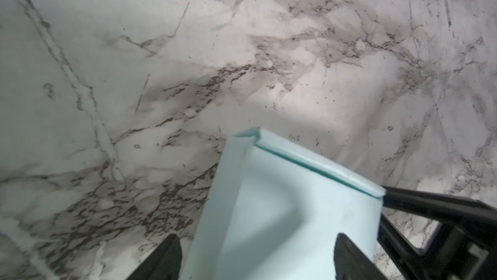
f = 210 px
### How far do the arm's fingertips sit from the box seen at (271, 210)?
Roughly 0.7 inches

